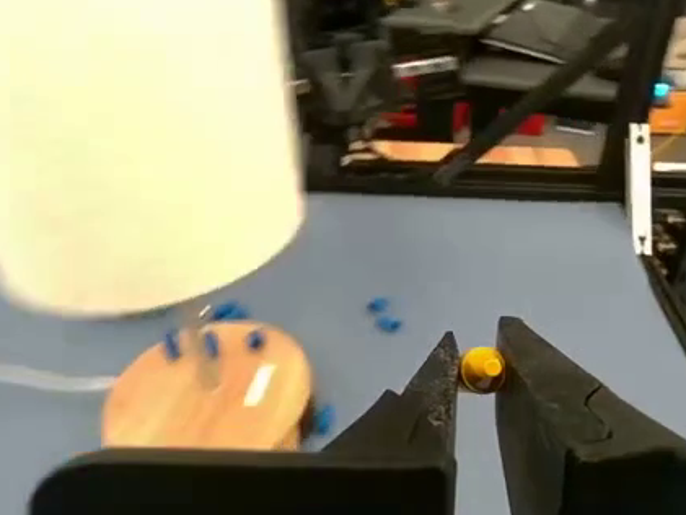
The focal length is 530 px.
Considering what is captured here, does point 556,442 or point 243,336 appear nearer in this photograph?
point 556,442

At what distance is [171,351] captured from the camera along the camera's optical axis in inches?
16.20

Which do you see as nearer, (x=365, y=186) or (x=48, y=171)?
(x=48, y=171)

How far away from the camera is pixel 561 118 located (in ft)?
2.847

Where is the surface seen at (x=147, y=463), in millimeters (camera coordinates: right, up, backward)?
(-13, -14, -37)

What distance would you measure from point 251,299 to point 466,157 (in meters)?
0.317

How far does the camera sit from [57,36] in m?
0.190

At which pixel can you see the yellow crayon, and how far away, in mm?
(481, 369), 88 mm

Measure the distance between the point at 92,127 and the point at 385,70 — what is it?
0.259 meters

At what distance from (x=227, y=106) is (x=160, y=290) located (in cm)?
8.7

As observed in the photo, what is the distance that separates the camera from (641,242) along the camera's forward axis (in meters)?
0.556

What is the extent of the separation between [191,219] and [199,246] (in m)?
0.014

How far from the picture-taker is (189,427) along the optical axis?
0.362m

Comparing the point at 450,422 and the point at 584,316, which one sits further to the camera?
the point at 584,316

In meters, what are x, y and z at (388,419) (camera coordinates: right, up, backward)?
(0.006, -0.020, -0.064)

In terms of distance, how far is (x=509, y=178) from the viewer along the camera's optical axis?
2.220 ft

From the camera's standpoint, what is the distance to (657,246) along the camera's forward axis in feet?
2.204

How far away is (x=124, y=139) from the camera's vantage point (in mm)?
214
